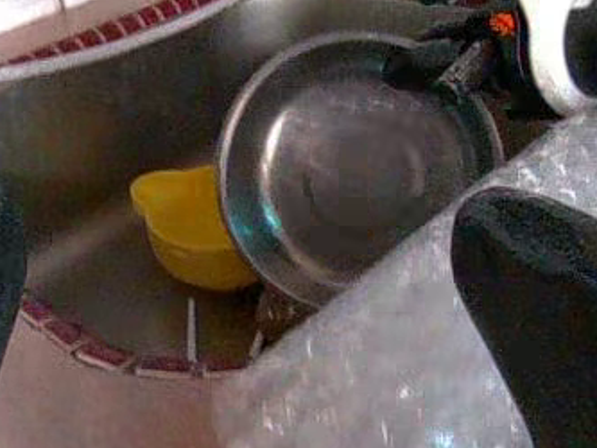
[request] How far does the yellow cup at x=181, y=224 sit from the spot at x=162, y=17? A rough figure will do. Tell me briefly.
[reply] It's about 181 mm.
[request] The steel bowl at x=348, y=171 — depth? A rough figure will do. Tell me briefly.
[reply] I'd estimate 438 mm.
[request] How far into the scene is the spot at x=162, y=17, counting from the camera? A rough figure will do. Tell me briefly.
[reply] 544 mm from the camera.
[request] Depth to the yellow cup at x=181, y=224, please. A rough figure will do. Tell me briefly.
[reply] Maybe 470 mm.
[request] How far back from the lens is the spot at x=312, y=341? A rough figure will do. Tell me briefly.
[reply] Around 190 mm.
